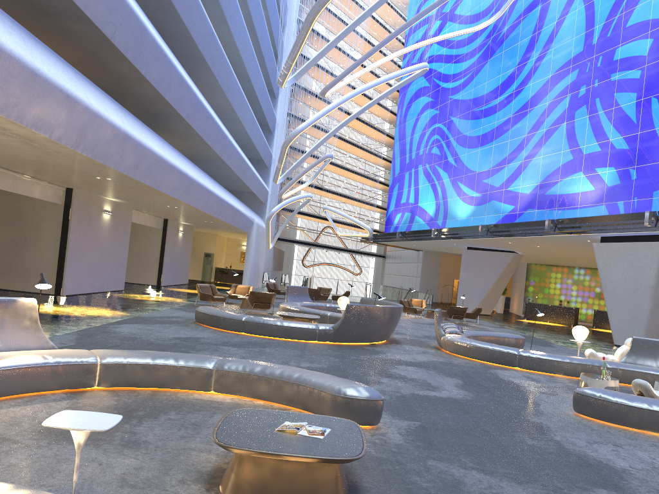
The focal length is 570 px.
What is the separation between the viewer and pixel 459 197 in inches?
1324

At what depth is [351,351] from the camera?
40.7ft

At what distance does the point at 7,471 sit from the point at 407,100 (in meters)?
41.4

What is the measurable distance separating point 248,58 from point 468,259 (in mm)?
17851

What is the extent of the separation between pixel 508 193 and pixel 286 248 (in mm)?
35056

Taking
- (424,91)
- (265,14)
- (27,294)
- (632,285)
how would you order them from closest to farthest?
(27,294) < (632,285) < (265,14) < (424,91)

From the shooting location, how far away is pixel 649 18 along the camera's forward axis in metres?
21.5

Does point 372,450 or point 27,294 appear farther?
point 27,294

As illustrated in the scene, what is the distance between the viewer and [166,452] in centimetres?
488

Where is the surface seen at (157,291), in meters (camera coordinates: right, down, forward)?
(-7.61, 1.09, 25.20)

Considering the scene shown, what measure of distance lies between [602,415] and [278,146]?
22.7m

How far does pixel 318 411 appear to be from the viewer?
21.3 feet

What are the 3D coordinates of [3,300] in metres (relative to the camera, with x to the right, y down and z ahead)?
(-3.76, 0.39, 6.57)

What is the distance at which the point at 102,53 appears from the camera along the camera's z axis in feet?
49.1

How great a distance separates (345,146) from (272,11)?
23.4 metres

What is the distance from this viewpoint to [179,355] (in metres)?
7.25

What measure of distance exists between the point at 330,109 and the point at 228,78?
537cm

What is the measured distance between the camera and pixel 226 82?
76.0 ft

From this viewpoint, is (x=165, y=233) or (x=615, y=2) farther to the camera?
(x=165, y=233)

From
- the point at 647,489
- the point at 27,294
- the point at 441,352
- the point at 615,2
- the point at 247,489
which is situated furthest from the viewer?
the point at 615,2

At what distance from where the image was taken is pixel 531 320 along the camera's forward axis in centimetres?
3539

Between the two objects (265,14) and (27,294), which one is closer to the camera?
(27,294)

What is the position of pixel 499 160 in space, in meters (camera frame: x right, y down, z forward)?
(8.93, -5.59, 30.05)
